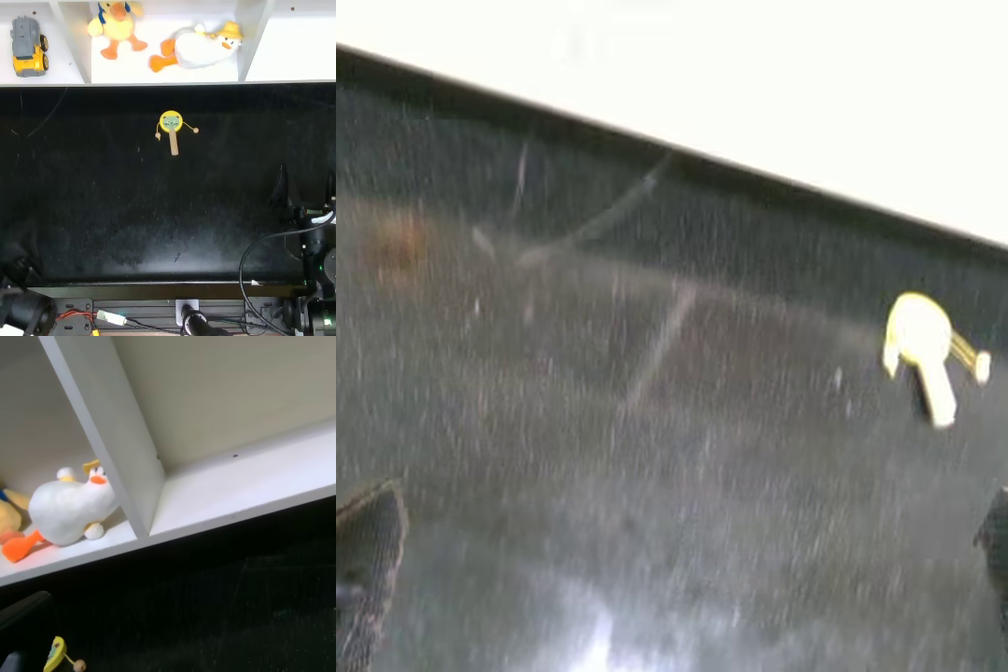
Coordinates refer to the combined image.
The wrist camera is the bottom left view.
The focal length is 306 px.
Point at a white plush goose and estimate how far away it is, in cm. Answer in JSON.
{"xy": [69, 513], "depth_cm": 32.3}
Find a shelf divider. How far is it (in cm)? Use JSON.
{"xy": [106, 429], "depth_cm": 28.0}
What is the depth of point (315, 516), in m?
0.369
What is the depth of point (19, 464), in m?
0.437
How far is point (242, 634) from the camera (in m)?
0.269
